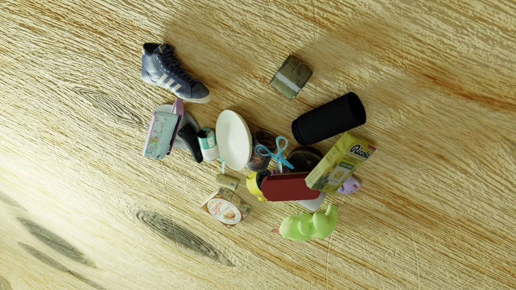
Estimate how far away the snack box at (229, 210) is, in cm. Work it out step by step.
Opposite edges: (211, 194), (243, 219)
True size ≈ 15.3 cm
Apparent size = √((243 - 211)² + (219 - 194)²) = 41 px
Focal length ≈ 370 px
Depth = focal length · true size / apparent size = 370 · 15.3 / 41 = 138.1 cm
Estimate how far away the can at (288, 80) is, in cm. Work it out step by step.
Opposite edges: (302, 62), (280, 92)
True size ≈ 9.4 cm
Apparent size = √((302 - 280)² + (92 - 62)²) = 37 px
Depth = focal length · true size / apparent size = 370 · 9.4 / 37 = 94.0 cm
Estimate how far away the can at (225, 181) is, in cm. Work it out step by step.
Opposite edges: (215, 177), (237, 185)
True size ≈ 8.3 cm
Apparent size = √((237 - 215)² + (185 - 177)²) = 23 px
Depth = focal length · true size / apparent size = 370 · 8.3 / 23 = 133.5 cm
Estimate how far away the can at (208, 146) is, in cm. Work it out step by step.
Opposite edges: (204, 128), (211, 161)
True size ≈ 10.8 cm
Apparent size = √((211 - 204)² + (161 - 128)²) = 34 px
Depth = focal length · true size / apparent size = 370 · 10.8 / 34 = 117.5 cm
